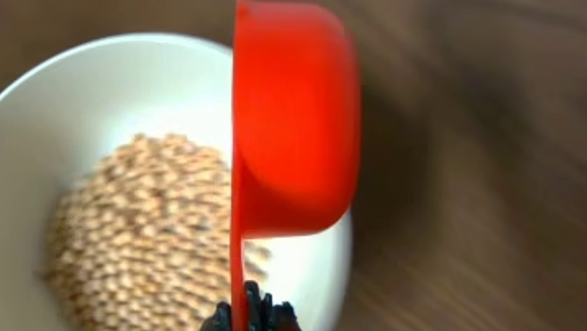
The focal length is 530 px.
the spot at (63, 300) depth from viewpoint (centimeters): 24.5
the spot at (82, 72) observed depth (centimeters): 22.9
nearest pick (the spot at (538, 31), the spot at (20, 295)): spot at (20, 295)
the spot at (517, 2) z distance from camera (centimeters): 33.2
